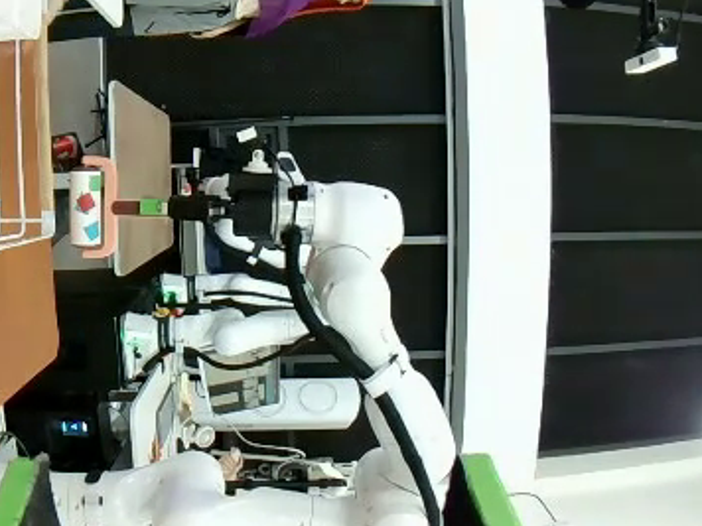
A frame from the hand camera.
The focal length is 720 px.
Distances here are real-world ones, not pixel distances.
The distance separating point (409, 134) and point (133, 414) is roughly 7.1 ft.
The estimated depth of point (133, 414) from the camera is 6.8 ft.
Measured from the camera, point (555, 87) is 12.0 ft away.
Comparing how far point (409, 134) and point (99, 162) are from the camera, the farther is point (409, 134).
